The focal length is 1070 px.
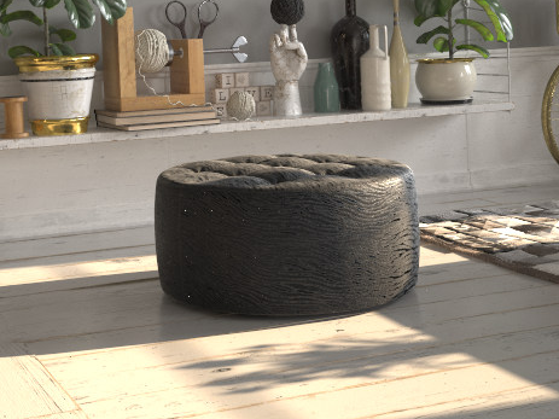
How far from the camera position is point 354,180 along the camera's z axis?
2.77 meters

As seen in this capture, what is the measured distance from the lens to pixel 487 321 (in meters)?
2.73

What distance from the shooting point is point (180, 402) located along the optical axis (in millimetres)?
2187

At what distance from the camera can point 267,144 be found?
14.1 feet

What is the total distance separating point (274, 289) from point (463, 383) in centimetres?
59

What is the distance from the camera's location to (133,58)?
3739mm

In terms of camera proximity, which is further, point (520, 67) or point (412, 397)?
point (520, 67)

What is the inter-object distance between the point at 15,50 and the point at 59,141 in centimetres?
38

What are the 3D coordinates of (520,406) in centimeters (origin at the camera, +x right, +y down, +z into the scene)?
(45, 37, 216)

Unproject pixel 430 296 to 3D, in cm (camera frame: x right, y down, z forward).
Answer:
(40, 23, 298)

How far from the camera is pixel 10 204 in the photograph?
3881 millimetres

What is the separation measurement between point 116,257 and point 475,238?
1.17 metres

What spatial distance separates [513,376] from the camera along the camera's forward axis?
233cm

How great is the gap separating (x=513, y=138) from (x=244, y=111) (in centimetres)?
145

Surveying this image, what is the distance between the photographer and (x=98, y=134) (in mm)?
3678

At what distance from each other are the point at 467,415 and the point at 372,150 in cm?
250

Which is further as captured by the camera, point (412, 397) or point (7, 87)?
point (7, 87)

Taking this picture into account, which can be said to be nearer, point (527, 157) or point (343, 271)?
point (343, 271)

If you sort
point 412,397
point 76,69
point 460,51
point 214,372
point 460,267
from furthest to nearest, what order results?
point 460,51
point 76,69
point 460,267
point 214,372
point 412,397

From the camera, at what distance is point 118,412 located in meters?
2.13

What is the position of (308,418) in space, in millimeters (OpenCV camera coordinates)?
(50, 387, 2103)

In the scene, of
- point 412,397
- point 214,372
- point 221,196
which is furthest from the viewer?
point 221,196

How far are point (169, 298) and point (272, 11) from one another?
1.51m
